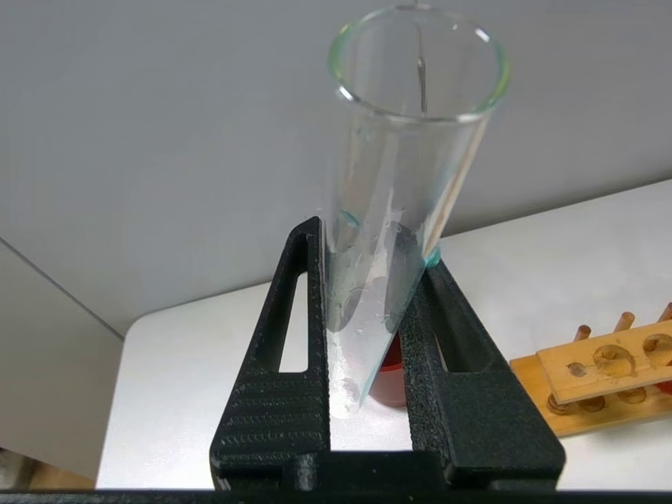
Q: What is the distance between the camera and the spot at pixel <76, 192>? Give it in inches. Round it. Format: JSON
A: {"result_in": 16}
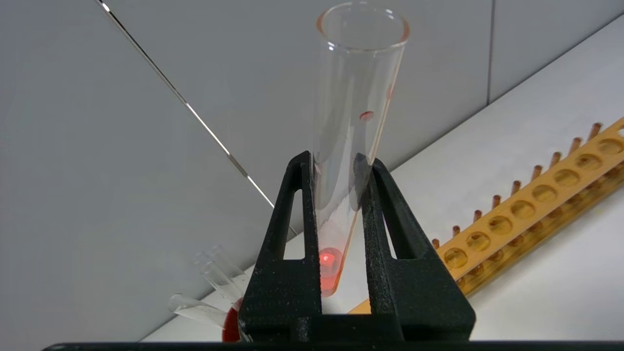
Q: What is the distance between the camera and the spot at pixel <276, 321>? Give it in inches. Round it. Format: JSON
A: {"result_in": 3}
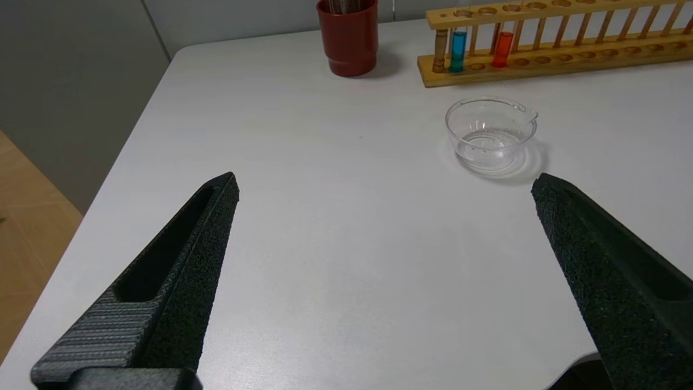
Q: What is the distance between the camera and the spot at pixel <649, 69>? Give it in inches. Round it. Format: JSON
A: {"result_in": 19}
